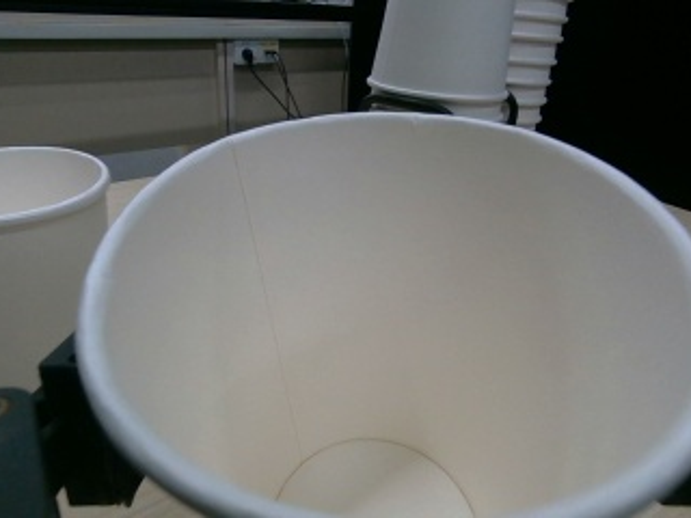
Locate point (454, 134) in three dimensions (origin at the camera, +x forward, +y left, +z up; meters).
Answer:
(0.104, -0.024, 0.027)

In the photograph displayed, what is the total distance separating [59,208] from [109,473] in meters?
0.13

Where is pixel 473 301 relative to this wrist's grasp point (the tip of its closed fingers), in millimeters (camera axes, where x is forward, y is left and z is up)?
(7, -27, -3)

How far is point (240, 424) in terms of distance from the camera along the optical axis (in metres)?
0.12

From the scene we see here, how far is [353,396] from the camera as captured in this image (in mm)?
156

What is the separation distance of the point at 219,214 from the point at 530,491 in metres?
0.09

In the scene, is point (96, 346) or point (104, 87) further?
point (104, 87)

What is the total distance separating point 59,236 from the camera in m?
0.18

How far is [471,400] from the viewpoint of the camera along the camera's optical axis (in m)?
0.13

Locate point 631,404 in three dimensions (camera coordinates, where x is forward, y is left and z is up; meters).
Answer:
(0.073, -0.044, -0.022)

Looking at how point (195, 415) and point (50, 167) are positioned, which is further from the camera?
point (50, 167)

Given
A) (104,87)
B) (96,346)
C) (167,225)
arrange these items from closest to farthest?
(96,346) → (167,225) → (104,87)

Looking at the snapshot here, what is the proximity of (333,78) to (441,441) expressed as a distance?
190.3cm

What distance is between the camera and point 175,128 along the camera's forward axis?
160.7cm

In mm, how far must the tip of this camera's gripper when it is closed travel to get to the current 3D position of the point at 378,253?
18

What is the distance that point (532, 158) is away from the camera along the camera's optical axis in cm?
9.5

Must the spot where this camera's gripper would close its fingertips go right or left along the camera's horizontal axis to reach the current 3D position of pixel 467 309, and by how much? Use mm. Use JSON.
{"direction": "right", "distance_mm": 26}

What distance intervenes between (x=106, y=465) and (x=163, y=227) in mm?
40

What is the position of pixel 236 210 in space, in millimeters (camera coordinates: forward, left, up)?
(101, 24, 11)

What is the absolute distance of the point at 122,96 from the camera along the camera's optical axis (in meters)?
1.47

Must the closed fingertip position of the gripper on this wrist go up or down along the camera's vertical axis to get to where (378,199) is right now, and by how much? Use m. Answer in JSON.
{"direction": "up", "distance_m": 0.023}

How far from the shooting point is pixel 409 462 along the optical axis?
0.16 meters

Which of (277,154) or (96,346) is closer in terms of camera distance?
(96,346)

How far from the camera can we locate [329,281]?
0.13 metres

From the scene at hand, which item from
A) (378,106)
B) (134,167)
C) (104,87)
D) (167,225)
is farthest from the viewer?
(134,167)

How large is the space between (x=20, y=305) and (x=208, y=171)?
0.14 m

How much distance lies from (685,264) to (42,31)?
1618 mm
